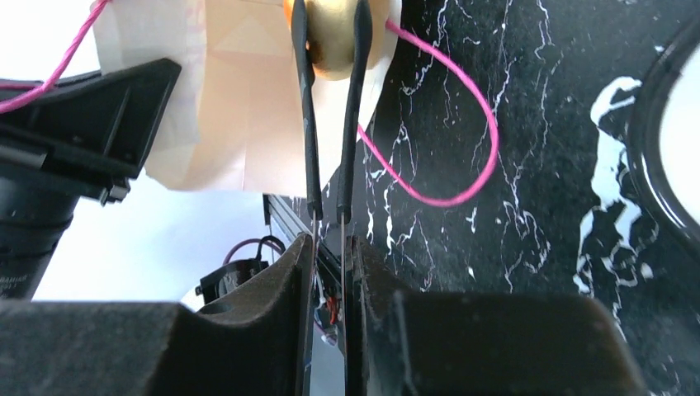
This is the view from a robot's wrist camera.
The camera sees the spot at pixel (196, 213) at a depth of 68 centimetres.
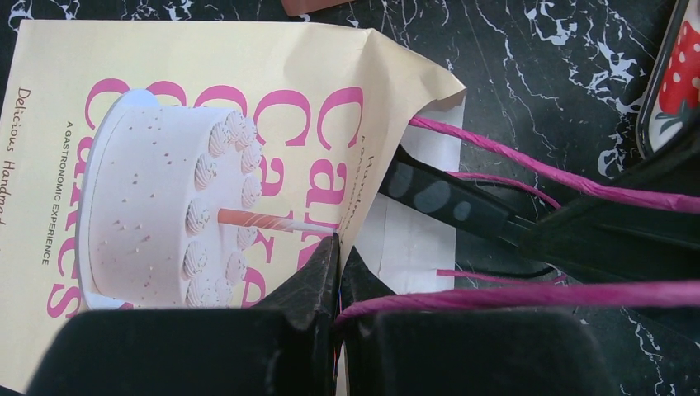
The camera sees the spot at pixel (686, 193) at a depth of 14 centimetres.
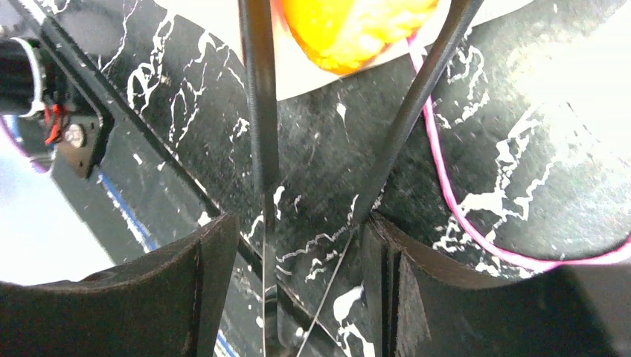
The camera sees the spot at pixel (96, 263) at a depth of 29 centimetres.
